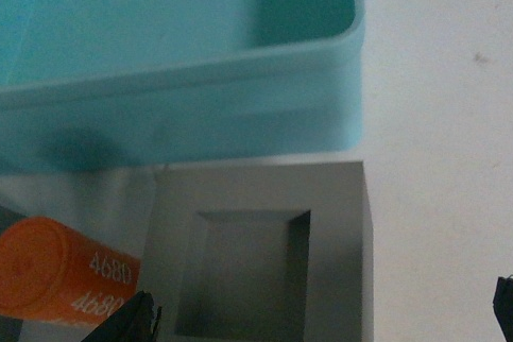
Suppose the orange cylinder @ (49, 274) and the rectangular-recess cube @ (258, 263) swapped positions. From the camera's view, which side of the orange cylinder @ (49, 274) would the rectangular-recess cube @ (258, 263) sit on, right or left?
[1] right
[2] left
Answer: [2]
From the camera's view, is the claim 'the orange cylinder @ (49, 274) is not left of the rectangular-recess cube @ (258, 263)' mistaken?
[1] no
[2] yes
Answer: [2]
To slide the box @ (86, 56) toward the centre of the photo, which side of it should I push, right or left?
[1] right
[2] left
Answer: [2]
